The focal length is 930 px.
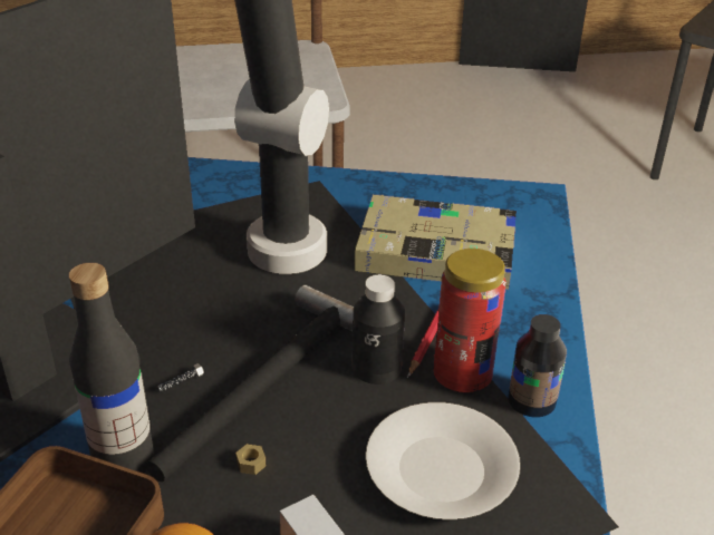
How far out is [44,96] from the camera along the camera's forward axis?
2.901 feet

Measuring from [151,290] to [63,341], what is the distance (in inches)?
5.33

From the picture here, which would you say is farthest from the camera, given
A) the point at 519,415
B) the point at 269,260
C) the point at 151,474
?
the point at 269,260

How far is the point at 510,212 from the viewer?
1.24 meters

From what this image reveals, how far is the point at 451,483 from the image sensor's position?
89.9 centimetres

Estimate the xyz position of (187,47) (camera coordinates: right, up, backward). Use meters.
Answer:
(-0.428, 0.558, -2.344)

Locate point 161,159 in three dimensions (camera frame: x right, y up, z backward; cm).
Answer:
(-22.0, 12.1, -103.9)

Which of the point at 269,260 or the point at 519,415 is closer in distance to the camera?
the point at 519,415

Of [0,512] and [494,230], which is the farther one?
[494,230]

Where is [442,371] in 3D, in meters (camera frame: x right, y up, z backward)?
(0.092, -0.112, -0.997)

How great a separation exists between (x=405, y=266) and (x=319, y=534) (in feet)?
1.46

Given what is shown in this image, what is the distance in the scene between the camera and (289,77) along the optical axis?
1.03 m

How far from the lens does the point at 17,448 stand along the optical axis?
3.034 ft

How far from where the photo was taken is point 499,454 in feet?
3.01

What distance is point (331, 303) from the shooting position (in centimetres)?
108.6

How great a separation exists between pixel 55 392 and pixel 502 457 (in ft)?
1.55

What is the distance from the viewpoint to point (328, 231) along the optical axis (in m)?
1.25

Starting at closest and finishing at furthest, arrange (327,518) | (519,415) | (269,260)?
(327,518), (519,415), (269,260)

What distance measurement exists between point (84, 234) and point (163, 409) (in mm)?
206

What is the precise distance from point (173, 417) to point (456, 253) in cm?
34.2

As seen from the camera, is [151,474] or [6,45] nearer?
[6,45]

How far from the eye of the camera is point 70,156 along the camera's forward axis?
3.076ft

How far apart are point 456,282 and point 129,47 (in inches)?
16.10
